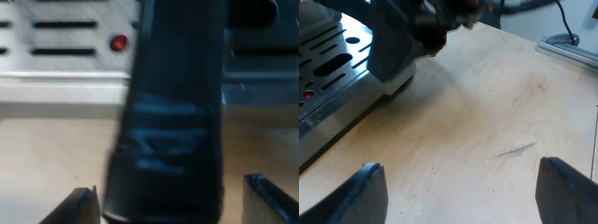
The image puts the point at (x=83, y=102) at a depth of 196 millimetres.
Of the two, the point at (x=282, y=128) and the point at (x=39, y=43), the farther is the point at (x=282, y=128).
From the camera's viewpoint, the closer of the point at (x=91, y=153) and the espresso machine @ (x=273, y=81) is the espresso machine @ (x=273, y=81).
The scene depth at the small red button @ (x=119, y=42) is 192 millimetres.
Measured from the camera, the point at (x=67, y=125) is 247 millimetres away.
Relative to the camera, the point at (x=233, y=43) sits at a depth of 184 millimetres.
